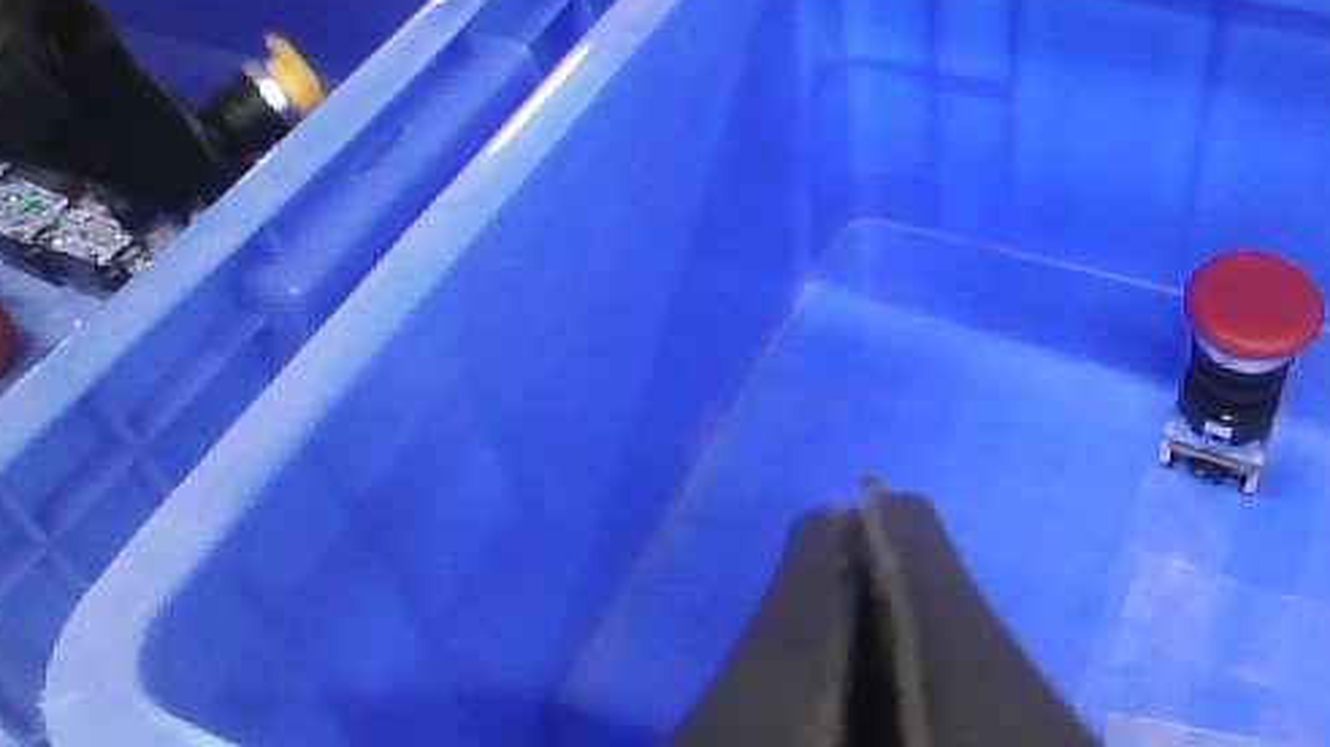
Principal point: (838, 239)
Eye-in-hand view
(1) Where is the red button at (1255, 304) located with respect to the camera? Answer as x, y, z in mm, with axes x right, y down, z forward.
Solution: (119, 19, 384)
